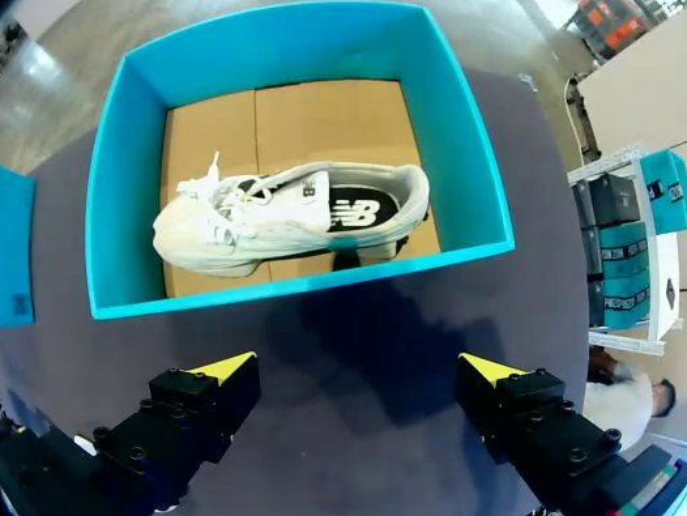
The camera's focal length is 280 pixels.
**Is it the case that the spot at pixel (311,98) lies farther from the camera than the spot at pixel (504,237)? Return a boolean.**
true

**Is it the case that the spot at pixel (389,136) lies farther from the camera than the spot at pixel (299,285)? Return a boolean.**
true

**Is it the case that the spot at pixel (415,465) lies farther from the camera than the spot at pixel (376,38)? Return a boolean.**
true

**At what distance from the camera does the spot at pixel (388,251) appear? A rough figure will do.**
31 cm

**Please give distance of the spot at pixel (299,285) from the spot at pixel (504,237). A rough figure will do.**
17 cm

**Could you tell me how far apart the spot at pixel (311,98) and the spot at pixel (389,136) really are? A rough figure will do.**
12 cm

